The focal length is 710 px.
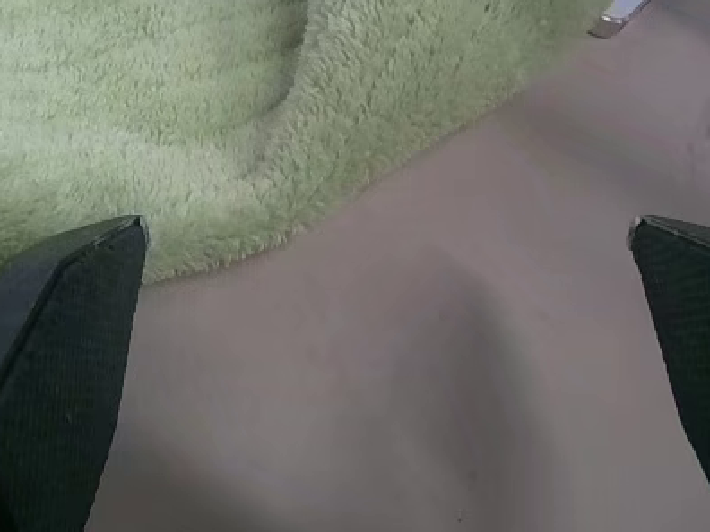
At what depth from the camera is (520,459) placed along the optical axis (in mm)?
116

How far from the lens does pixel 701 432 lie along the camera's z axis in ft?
0.29

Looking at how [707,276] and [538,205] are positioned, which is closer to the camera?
[707,276]

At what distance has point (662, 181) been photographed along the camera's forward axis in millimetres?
168

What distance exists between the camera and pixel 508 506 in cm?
11.1

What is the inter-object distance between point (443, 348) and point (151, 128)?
0.06 meters

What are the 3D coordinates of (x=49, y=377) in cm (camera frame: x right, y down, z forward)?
(-3.0, 1.1, 6.8)

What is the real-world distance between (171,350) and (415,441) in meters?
0.04

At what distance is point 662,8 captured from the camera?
0.22 metres

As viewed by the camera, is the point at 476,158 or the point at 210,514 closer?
the point at 210,514

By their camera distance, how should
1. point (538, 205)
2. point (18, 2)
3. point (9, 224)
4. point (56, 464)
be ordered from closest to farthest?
point (56, 464) → point (9, 224) → point (18, 2) → point (538, 205)

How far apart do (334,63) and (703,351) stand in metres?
0.07

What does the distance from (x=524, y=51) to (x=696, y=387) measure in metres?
0.08

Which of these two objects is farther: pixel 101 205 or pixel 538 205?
pixel 538 205

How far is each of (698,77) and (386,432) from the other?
15.4 centimetres

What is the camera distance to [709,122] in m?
0.19

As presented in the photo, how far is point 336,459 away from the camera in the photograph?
0.11 meters

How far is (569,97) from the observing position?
0.569ft

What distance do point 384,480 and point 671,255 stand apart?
0.169 feet

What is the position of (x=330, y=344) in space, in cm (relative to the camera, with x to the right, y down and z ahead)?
(-0.4, 1.3, 11.5)

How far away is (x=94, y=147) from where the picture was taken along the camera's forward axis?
10.5 centimetres

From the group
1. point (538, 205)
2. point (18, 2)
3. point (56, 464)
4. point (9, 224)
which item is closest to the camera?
point (56, 464)

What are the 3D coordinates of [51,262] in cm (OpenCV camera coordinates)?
(-3.3, 0.0, 7.5)
